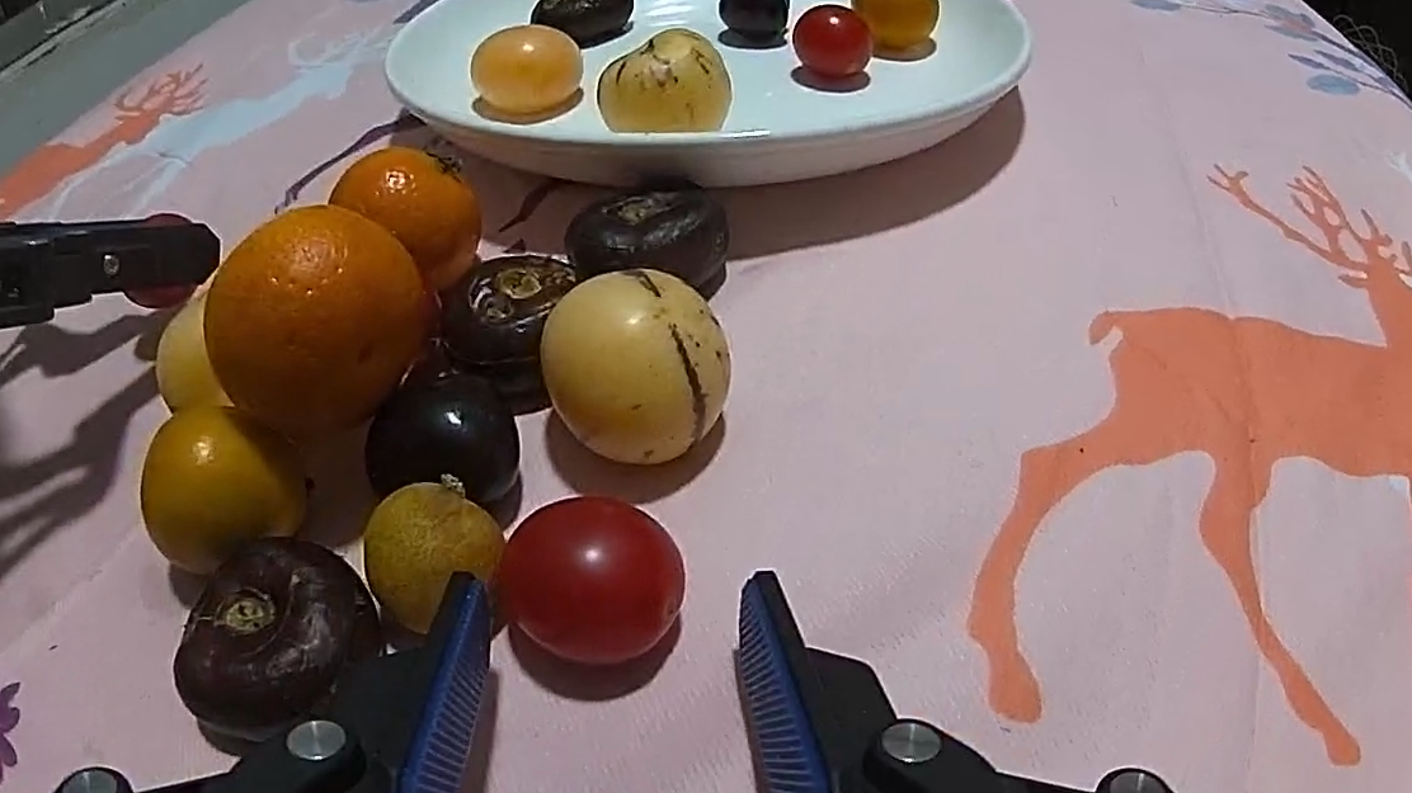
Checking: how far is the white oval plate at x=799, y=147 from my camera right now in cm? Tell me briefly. Maybe 19 centimeters.
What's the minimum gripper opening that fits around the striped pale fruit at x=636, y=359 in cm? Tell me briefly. About 4 centimeters across.
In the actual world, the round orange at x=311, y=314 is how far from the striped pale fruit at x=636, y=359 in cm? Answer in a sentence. I get 6 centimeters.
